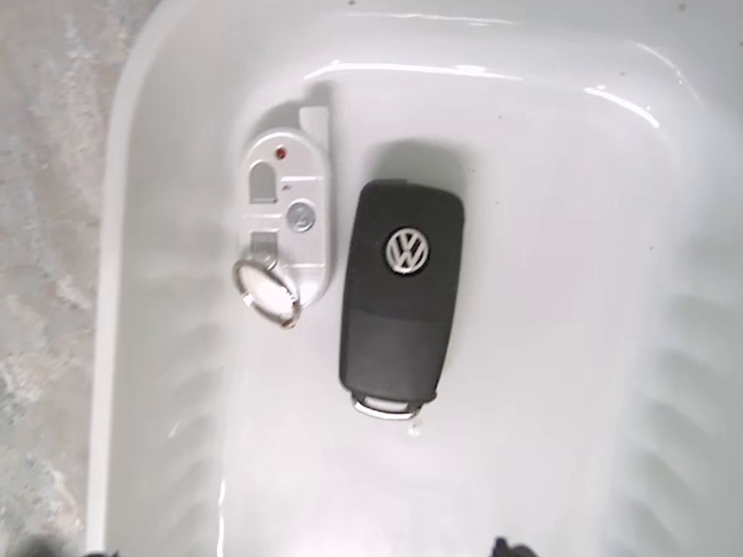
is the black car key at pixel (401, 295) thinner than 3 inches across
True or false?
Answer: True
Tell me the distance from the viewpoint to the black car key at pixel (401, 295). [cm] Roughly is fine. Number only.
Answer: 19
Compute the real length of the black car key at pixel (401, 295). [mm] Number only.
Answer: 70
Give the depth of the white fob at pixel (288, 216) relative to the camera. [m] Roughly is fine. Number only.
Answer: 0.20
